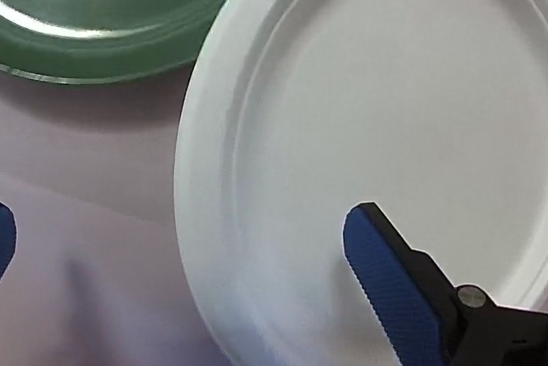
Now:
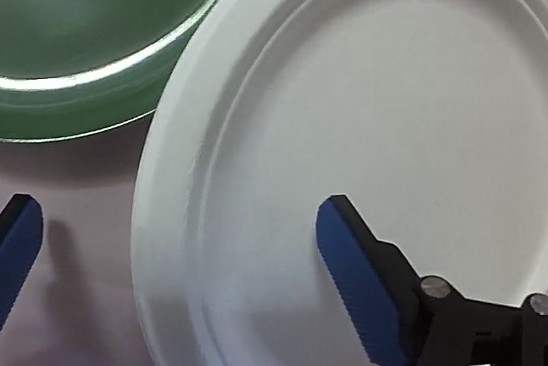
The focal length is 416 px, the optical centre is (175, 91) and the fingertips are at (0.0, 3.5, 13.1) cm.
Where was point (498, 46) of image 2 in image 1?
[493, 18]
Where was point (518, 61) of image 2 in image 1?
[514, 38]
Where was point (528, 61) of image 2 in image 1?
[523, 37]
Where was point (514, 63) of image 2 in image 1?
[509, 34]
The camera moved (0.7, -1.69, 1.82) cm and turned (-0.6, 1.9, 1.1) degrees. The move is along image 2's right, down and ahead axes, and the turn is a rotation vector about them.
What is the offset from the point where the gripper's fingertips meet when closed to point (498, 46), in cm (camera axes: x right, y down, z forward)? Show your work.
In image 1: (493, 18)
Lens distortion: too large to triangulate
Estimated depth ≈ 13.6 cm
Right of the camera ≈ 13.7 cm
Down from the camera ≈ -1.9 cm
From the fingertips = (right, down, depth) − fingertips = (13.7, -1.9, 13.6) − (0.0, 3.5, 13.1) = (13.7, -5.4, 0.5) cm
Is that point where the fingertips would close? no
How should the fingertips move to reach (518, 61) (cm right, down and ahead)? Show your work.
In image 1: (514, 38)
Lens distortion: too large to triangulate
Estimated depth ≈ 13.7 cm
Right of the camera ≈ 15.2 cm
Down from the camera ≈ -1.3 cm
From the fingertips = (right, down, depth) − fingertips = (15.2, -1.3, 13.7) − (0.0, 3.5, 13.1) = (15.2, -4.8, 0.6) cm
Is that point where the fingertips would close? no
